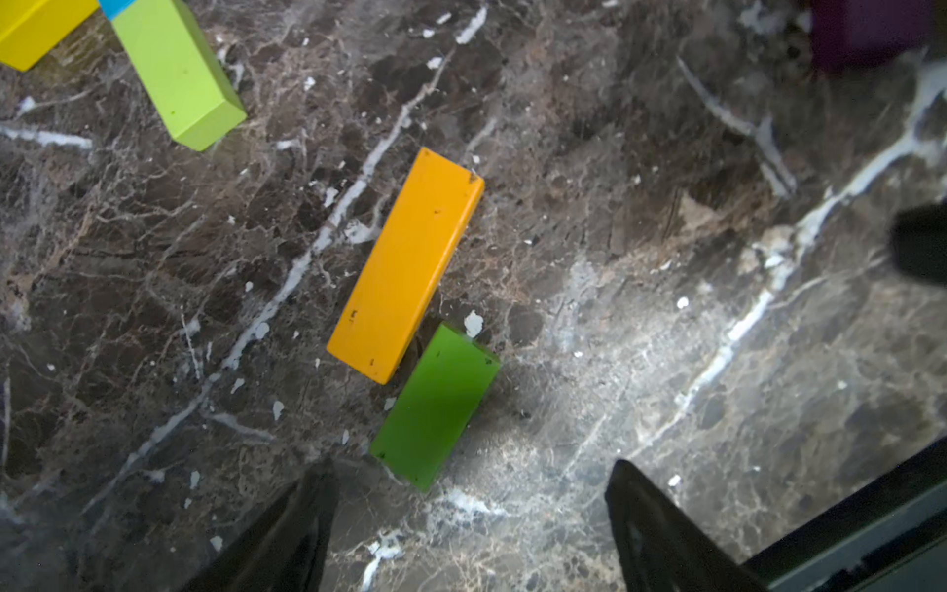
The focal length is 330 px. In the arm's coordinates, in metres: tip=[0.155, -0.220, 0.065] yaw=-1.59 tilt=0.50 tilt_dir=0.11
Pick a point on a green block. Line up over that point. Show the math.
Green block: pixel (455, 371)
Where the gripper would land: (472, 421)
Offset right in the picture: about -0.006 m
Offset up in the picture: about 0.019 m
Picture right, in the arm's axes = (cos(yaw), sin(yaw)) = (cos(-1.59), sin(-1.59)) = (-0.019, -1.000)
Picture up, in the arm's axes = (-sin(yaw), cos(yaw)) = (1.000, -0.019)
Move = offset right * picture right + offset up * picture up = -0.006 * (-0.019, -1.000) + 0.019 * (1.000, -0.019) = (0.019, 0.006) m
New position = tip + move = (0.155, -0.220) + (0.019, 0.006) = (0.174, -0.214) m
Length of the move = sqrt(0.019^2 + 0.006^2) = 0.01992 m
Lined up to begin with (within 0.02 m)? 0.01992 < 0.02, so yes
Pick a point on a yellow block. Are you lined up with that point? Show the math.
Yellow block: pixel (442, 190)
Where the gripper would land: (472, 421)
Offset right in the picture: about -0.012 m
Offset up in the picture: about 0.089 m
Picture right, in the arm's axes = (cos(yaw), sin(yaw)) = (cos(-1.59), sin(-1.59)) = (-0.019, -1.000)
Picture up, in the arm's axes = (-sin(yaw), cos(yaw)) = (1.000, -0.019)
Move = offset right * picture right + offset up * picture up = -0.012 * (-0.019, -1.000) + 0.089 * (1.000, -0.019) = (0.089, 0.010) m
New position = tip + move = (0.155, -0.220) + (0.089, 0.010) = (0.244, -0.210) m
Length of the move = sqrt(0.089^2 + 0.010^2) = 0.090 m
Lined up (within 0.02 m)? 0.090 >= 0.02, so no
